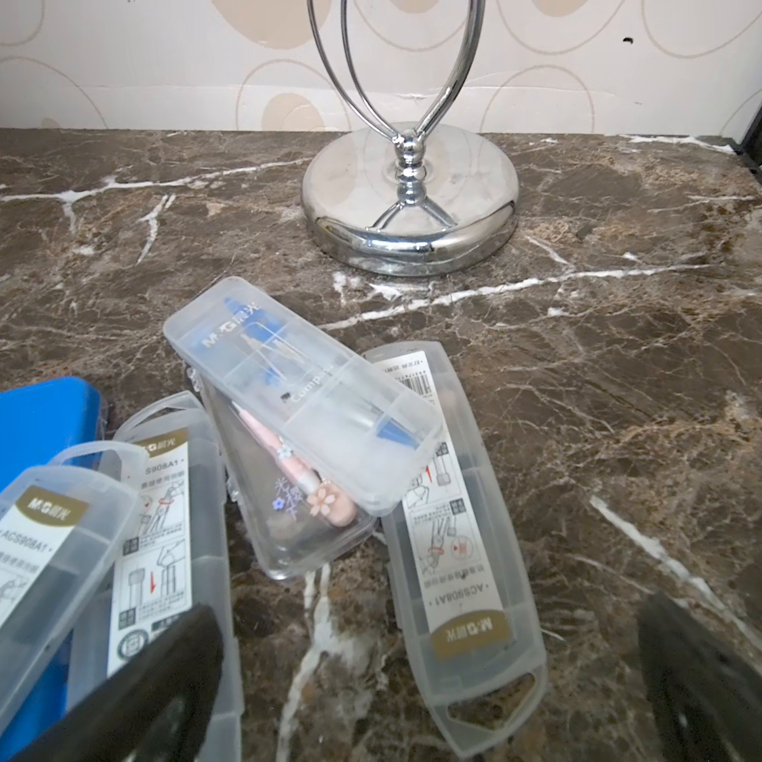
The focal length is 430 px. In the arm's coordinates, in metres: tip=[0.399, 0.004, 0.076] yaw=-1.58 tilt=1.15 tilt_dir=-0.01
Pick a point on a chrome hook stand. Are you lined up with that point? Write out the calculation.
Chrome hook stand: pixel (414, 210)
Going straight down, the gripper lands at: (426, 657)
Gap right in the image ~ -0.010 m
Gap up in the image ~ 0.213 m
Image right, in the arm's axes = (cos(yaw), sin(yaw)) = (cos(-1.58), sin(-1.58)) = (-0.009, -1.000)
Image up, in the arm's axes = (-sin(yaw), cos(yaw)) = (1.000, -0.009)
Move = gap right * image right + gap up * image up = -0.010 * (-0.009, -1.000) + 0.213 * (1.000, -0.009) = (0.213, 0.008) m
Target = tip + move = (0.399, 0.004) + (0.213, 0.008) = (0.612, 0.012) m
Length of the move = sqrt(0.213**2 + 0.008**2) = 0.213 m
Lined up (within 0.02 m)? 0.213 >= 0.02, so no
